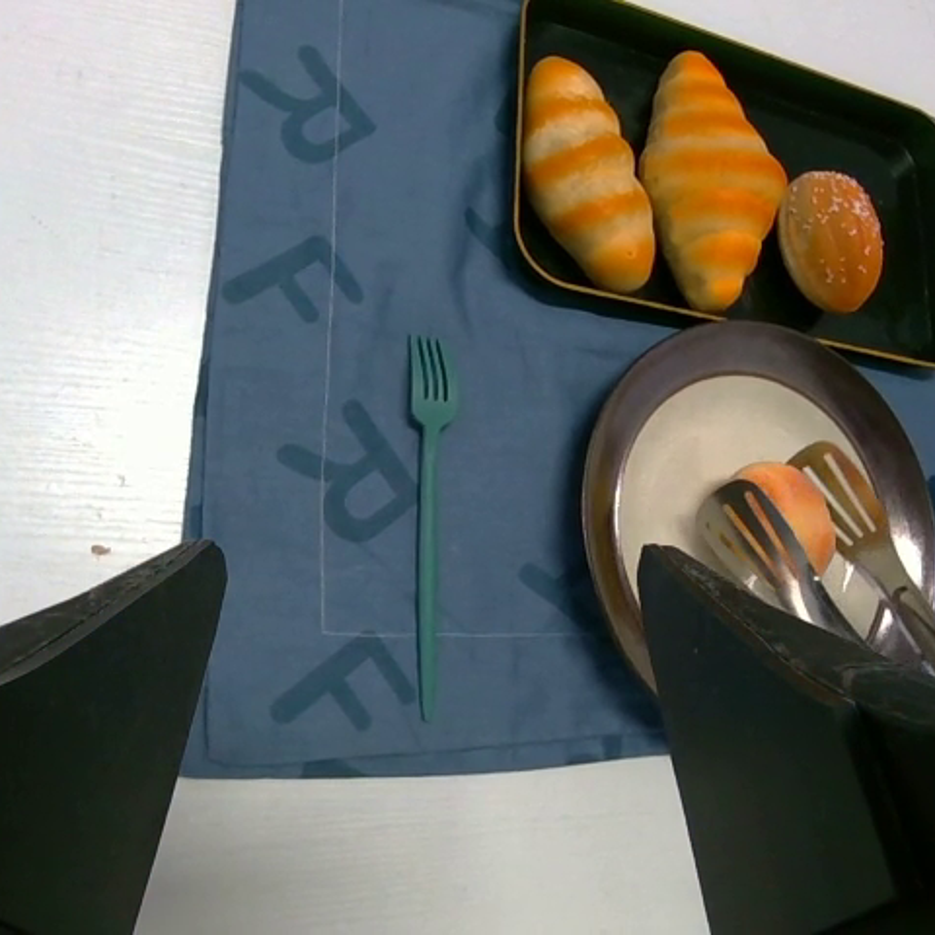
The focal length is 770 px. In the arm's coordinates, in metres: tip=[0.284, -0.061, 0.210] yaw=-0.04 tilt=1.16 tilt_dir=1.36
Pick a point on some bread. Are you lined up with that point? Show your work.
Bread: at (589, 199)
Where the gripper would land if it went straight down: (278, 614)
Offset right in the image ~ 0.132 m
Offset up in the image ~ 0.203 m
Image right, in the arm's axes = (cos(yaw), sin(yaw)) = (cos(-0.04), sin(-0.04)) = (0.999, -0.040)
Image up, in the arm's axes = (-sin(yaw), cos(yaw)) = (0.040, 0.999)
Move = offset right * image right + offset up * image up = 0.132 * (0.999, -0.040) + 0.203 * (0.040, 0.999) = (0.140, 0.198) m
Goal = tip + move = (0.284, -0.061) + (0.140, 0.198) = (0.424, 0.137) m
Distance to move = sqrt(0.140**2 + 0.198**2) = 0.242 m
Lined up (within 0.02 m)? 0.242 >= 0.02, so no
